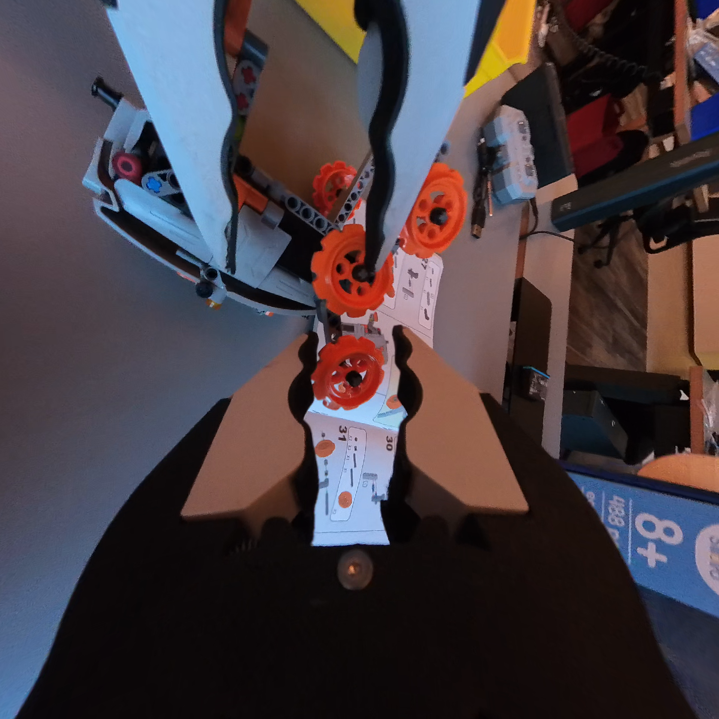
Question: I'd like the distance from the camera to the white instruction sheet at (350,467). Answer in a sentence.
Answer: Along the camera's viewing axis, the white instruction sheet at (350,467) is 23.5 centimetres out.

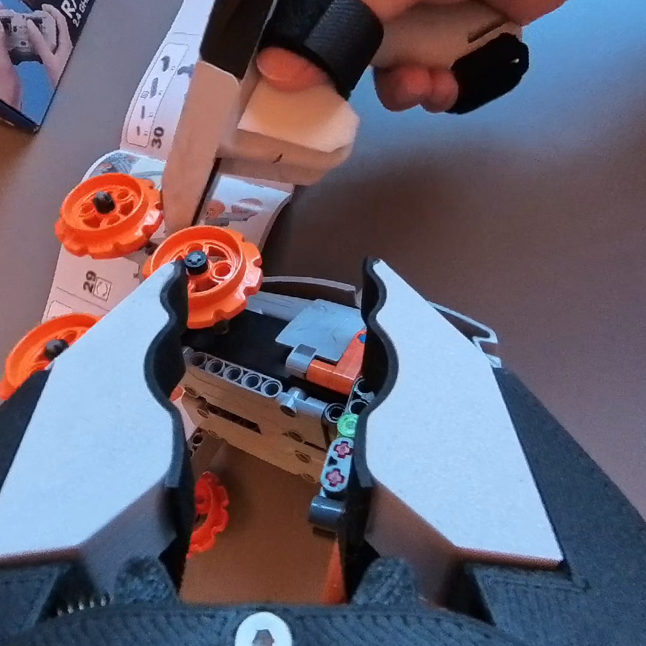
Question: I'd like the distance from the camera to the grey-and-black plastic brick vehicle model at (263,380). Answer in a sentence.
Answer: Along the camera's viewing axis, the grey-and-black plastic brick vehicle model at (263,380) is 16.1 centimetres out.

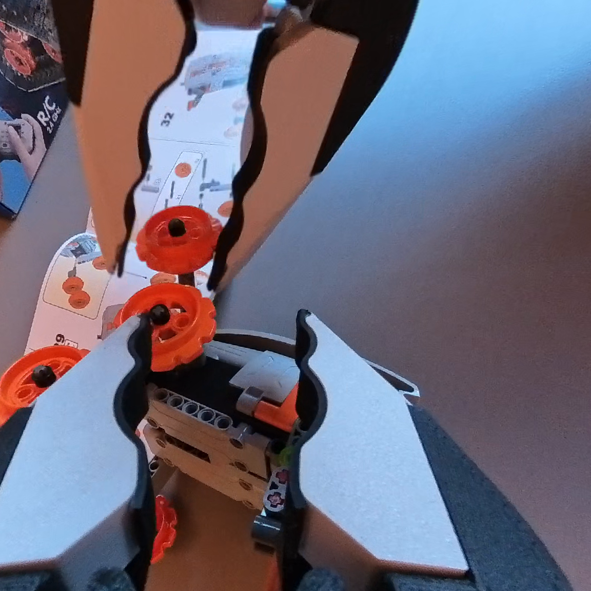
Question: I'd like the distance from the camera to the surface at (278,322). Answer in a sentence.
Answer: Along the camera's viewing axis, the surface at (278,322) is 24.7 centimetres out.

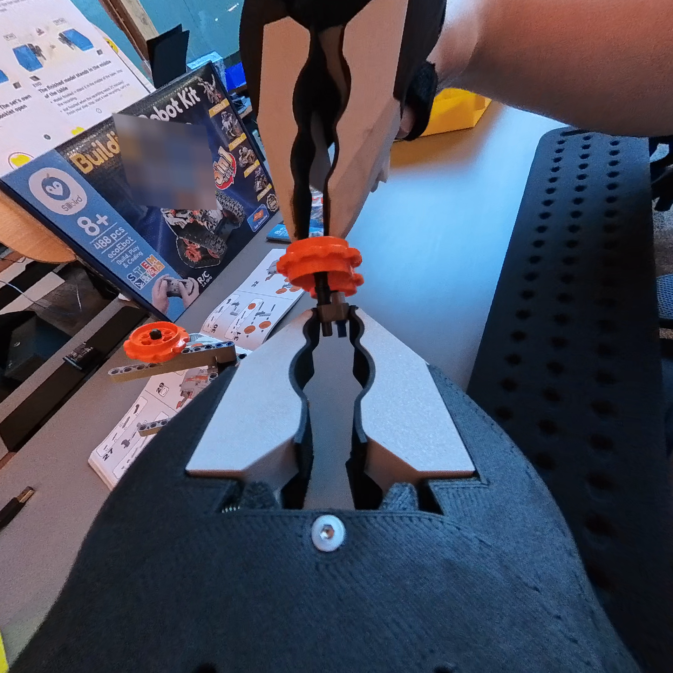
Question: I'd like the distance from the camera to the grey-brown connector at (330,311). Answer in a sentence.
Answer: Along the camera's viewing axis, the grey-brown connector at (330,311) is 12.8 centimetres out.

